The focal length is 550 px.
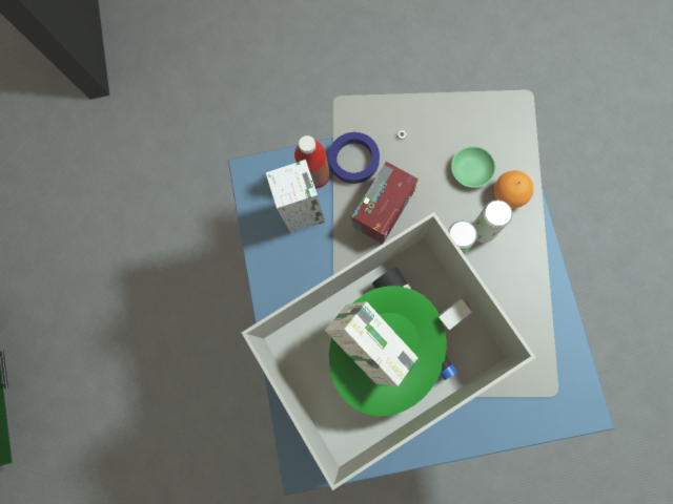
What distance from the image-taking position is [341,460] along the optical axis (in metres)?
1.056

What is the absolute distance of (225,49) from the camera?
6.830 ft

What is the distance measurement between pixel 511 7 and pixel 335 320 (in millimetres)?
1657

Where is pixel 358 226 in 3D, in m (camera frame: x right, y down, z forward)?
(0.044, -0.053, 1.118)

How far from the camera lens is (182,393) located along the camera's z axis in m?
1.826

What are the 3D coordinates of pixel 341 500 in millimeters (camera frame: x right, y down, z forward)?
(15, 784, 1729)

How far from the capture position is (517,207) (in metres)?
1.107

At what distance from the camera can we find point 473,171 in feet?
3.802

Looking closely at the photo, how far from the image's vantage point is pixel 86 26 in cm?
198.0

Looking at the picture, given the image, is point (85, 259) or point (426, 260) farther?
point (85, 259)

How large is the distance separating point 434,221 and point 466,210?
19.1cm

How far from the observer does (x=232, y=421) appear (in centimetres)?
179.7

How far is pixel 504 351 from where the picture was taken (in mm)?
1065

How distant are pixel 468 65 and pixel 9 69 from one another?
1749 millimetres

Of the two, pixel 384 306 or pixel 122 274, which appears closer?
pixel 384 306

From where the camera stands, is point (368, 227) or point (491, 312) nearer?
point (491, 312)

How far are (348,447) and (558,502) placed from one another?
997mm

